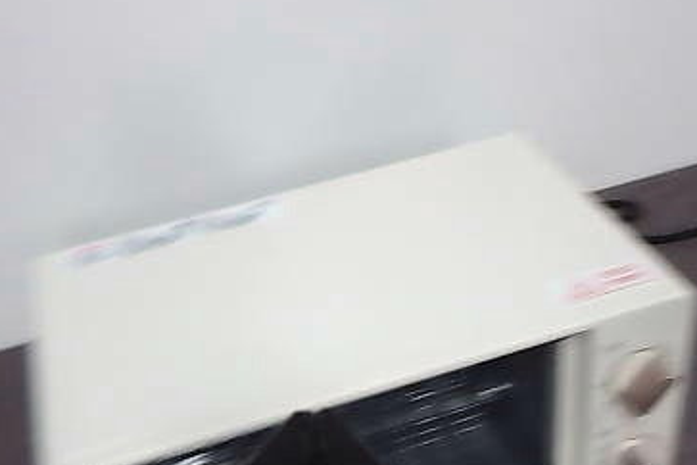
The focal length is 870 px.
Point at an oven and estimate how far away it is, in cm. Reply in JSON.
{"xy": [356, 293], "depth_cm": 51.7}
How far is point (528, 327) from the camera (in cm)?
47.1
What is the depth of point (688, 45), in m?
0.859
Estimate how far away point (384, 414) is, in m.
0.651
